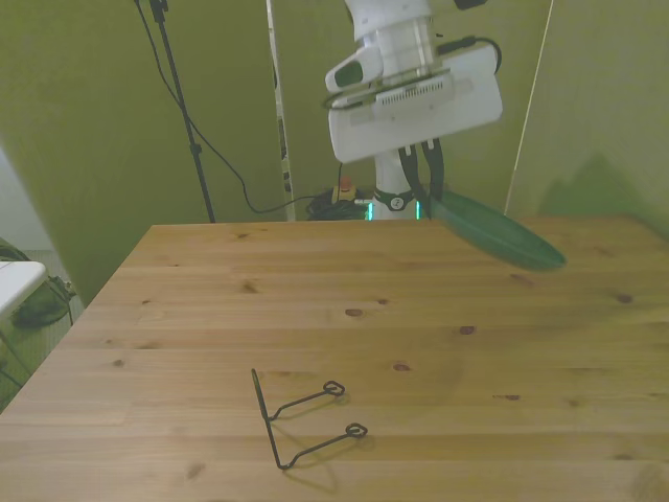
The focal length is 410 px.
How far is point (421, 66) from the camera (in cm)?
43.5
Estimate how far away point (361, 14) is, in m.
0.425
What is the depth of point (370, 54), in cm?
42.8
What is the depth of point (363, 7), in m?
0.420
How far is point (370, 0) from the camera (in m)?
0.411
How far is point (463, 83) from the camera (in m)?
0.450
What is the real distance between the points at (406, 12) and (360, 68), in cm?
6.9
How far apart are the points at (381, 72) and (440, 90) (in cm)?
7.4
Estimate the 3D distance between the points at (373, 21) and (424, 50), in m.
0.061
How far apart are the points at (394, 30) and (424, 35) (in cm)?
3.3
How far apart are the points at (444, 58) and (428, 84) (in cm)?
3.5
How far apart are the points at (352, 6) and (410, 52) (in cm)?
8.3
